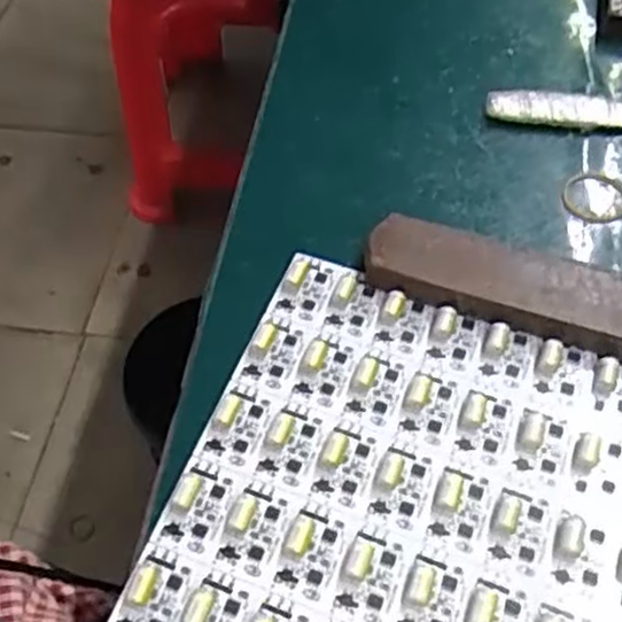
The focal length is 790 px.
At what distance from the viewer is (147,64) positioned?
105.7 cm

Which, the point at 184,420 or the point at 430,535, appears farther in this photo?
the point at 184,420

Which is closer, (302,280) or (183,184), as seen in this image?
(302,280)

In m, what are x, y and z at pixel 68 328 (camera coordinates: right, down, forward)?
(-0.367, 0.026, 1.212)

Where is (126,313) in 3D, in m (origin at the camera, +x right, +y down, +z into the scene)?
(-0.270, 0.004, 1.170)

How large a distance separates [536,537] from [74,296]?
1.051 m

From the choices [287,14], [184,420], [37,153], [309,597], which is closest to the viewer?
[309,597]

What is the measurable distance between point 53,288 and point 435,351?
1032mm

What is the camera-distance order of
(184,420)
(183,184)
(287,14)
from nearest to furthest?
(184,420) < (287,14) < (183,184)

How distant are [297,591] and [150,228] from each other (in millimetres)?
989

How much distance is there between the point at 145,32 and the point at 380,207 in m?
0.737

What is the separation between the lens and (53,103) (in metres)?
1.438

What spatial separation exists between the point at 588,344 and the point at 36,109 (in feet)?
4.415

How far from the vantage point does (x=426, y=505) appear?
0.967ft

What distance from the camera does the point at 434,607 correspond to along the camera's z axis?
276 millimetres

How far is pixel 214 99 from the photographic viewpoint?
1.246 m

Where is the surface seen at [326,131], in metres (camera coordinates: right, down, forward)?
(0.008, -0.090, 0.395)

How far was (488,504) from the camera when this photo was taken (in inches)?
11.58

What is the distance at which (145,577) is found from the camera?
11.07 inches

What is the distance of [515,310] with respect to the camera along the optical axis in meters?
0.325

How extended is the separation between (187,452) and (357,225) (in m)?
0.132

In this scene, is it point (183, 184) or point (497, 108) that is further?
point (183, 184)

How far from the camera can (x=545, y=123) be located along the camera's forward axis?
0.390 m
